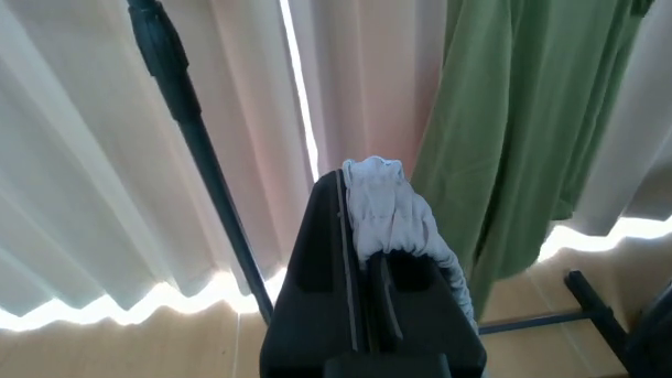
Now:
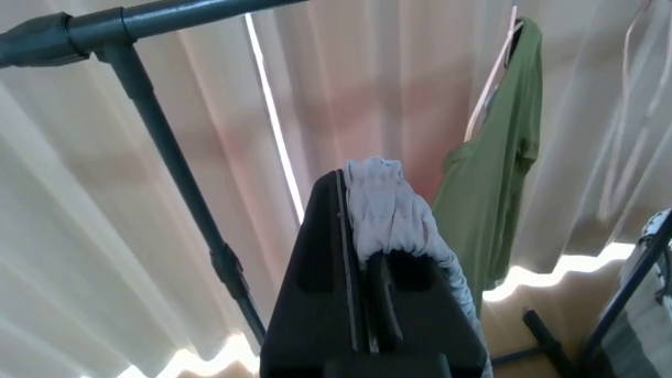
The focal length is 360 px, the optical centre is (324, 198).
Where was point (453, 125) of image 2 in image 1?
out of view
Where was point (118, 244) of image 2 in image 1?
[72, 112]
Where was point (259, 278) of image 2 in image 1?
[248, 188]
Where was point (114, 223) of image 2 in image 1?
[63, 77]
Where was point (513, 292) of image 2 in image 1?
[555, 255]
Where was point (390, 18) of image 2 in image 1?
out of view
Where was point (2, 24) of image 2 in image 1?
out of view
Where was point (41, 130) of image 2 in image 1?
out of view
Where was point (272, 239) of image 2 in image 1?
[265, 129]
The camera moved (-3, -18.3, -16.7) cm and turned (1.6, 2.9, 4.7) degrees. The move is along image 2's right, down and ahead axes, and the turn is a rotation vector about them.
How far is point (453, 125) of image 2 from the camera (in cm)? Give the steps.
In image 1: out of view, so can't triangulate
Depth by eye ≈ 67.5 cm
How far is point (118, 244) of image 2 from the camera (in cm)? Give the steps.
In image 1: (72, 112)
Lens distortion: small
Corrected for the turn = (72, 112) rotated by (-1.6, -2.9, -4.7) degrees = (39, 142)
Shift in y = 142 - 244 = -102 px
Pixels from centre = 142 - 198 = -56 px
Depth = (focal length * move down - pixels from centre * move ahead) / shift = (360 * (-18.3) - (-56) * (-16.7)) / (-102) = (-6588 - 935.2) / (-102) = -7523.2 / (-102) = 73.8 cm
